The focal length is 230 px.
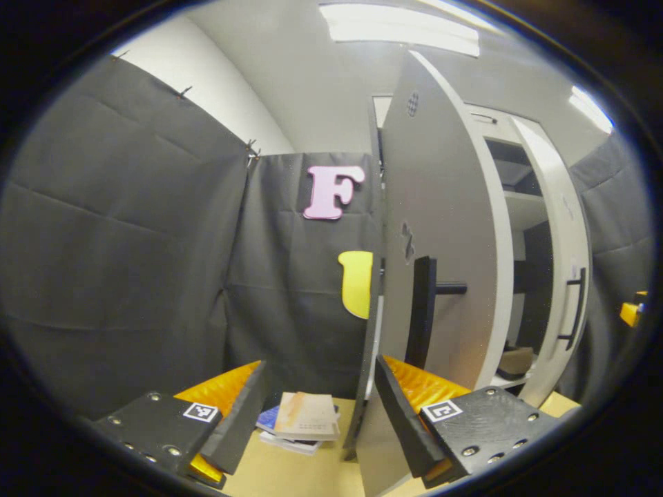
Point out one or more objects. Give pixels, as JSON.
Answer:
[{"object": "tall pale-grey shoe cabinet", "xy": [530, 206]}, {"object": "low white shelf", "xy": [507, 379]}]

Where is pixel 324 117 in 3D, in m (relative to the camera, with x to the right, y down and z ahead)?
(-0.050, -1.839, 2.273)

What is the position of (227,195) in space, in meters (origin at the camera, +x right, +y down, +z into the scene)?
(-0.532, -0.312, 1.019)

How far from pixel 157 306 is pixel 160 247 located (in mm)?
246

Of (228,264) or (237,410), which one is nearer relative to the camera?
(237,410)

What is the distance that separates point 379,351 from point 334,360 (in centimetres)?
66.3

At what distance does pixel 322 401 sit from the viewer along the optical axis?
597mm

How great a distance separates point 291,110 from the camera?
7.076 ft

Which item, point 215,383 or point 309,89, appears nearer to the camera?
point 215,383

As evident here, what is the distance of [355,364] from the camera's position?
2.826 ft

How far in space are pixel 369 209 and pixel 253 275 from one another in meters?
0.667

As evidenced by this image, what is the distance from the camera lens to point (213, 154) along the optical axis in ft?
2.994

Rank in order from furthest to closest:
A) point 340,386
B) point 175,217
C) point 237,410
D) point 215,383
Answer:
point 340,386, point 175,217, point 215,383, point 237,410

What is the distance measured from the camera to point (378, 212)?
39.2cm

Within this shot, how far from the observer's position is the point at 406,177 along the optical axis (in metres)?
0.277

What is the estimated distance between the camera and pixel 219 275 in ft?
3.041

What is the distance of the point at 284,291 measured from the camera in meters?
0.968

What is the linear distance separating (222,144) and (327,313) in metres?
1.130
